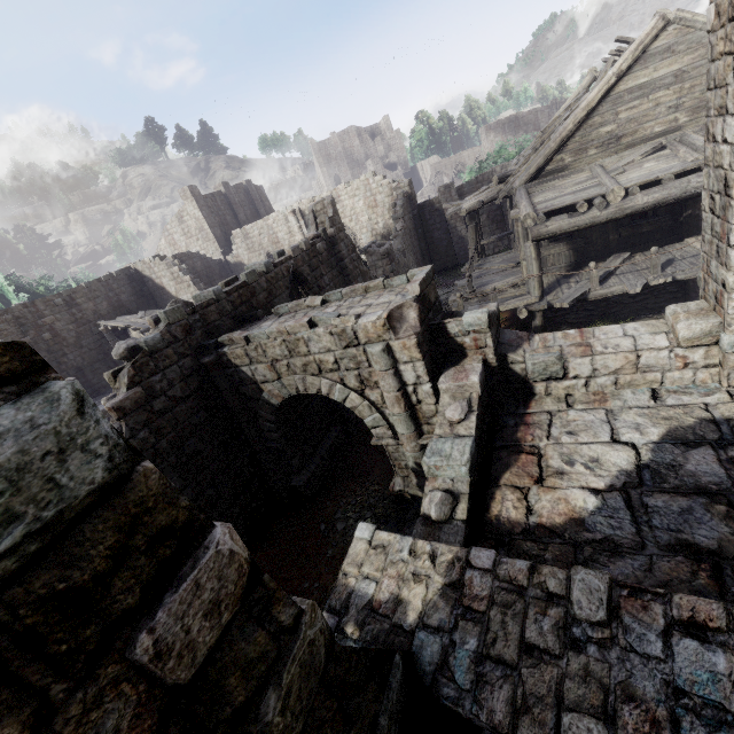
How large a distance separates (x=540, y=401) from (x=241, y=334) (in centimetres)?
662

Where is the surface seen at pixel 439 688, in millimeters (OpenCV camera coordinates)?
(637, 2813, 3209)

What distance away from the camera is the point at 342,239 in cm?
1655

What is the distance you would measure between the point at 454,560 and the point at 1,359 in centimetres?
403

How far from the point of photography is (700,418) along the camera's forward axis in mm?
5734

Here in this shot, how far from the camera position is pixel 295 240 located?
110 feet

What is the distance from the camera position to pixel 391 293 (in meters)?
7.84

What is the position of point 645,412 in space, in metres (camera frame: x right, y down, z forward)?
(4.71, 0.77, 6.21)

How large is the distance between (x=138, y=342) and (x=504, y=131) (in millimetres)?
79422

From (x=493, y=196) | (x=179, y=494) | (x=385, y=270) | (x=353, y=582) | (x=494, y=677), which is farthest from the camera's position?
(x=385, y=270)

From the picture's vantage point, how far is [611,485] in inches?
207

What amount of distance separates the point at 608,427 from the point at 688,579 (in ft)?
8.66

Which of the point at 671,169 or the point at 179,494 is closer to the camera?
the point at 179,494

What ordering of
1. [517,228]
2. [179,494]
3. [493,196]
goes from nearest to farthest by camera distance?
[179,494] → [517,228] → [493,196]

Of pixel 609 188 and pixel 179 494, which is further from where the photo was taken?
pixel 609 188

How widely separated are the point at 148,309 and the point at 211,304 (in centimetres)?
2372

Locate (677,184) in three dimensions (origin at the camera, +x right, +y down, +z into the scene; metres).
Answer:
(8.15, -4.81, 9.64)

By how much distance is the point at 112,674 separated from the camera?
1.35 metres

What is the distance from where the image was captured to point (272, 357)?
27.0 feet

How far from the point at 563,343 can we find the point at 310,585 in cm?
727

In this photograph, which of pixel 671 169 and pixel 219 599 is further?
pixel 671 169

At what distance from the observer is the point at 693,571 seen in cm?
402

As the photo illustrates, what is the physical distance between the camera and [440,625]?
3.55 m
